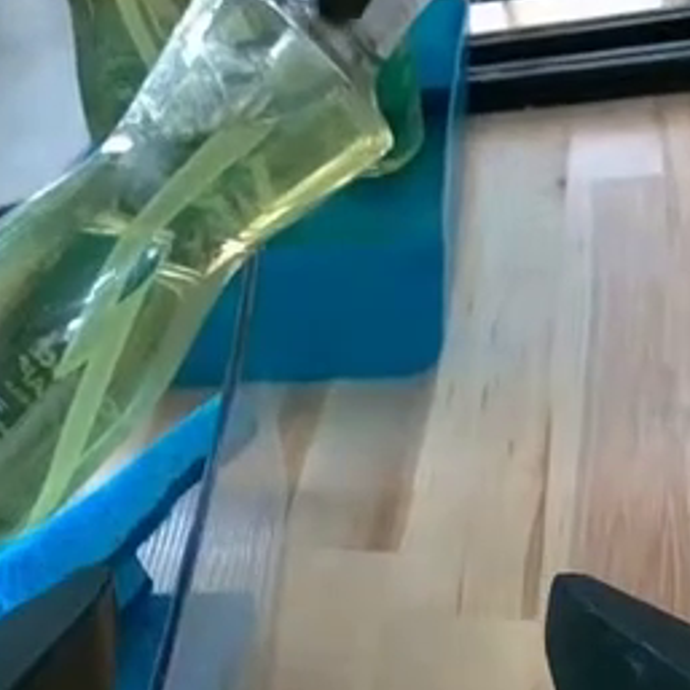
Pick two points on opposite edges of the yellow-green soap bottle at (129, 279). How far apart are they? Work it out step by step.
Real size ≈ 5.7 cm
Endpoints: (37, 194), (193, 338)
Size in pixels = √((193 − 37)² + (338 − 194)²) = 212 px
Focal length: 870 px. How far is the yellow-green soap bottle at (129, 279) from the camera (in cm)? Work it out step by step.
Distance = focal length × real size / size in pixels = 870 × 5.7 / 212 = 23.4 cm
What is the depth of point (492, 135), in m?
0.50
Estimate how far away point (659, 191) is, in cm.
41.9
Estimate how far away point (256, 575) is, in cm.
30.4
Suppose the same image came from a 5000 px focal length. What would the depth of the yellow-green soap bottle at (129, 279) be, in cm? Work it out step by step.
Distance = focal length × real size / size in pixels = 5000 × 5.7 / 212 = 134.4 cm
